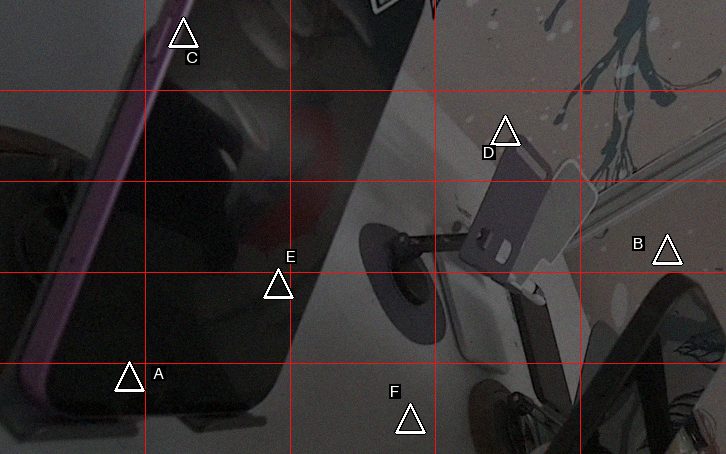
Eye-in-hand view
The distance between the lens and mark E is 20 centimeters.
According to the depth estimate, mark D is 78 centimeters from the camera.
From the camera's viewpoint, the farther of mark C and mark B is mark B.
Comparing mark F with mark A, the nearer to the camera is mark A.
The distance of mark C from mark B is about 83 centimeters.
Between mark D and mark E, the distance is 63 centimeters.
